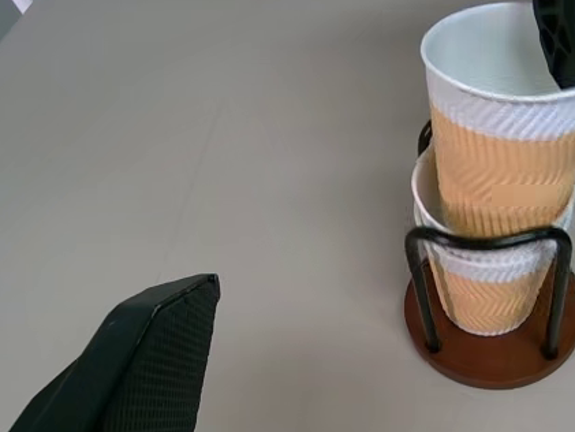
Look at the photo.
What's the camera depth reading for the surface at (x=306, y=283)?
36.4cm
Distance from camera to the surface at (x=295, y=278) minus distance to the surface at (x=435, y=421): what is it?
8.7cm
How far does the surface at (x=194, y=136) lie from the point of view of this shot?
51.0cm
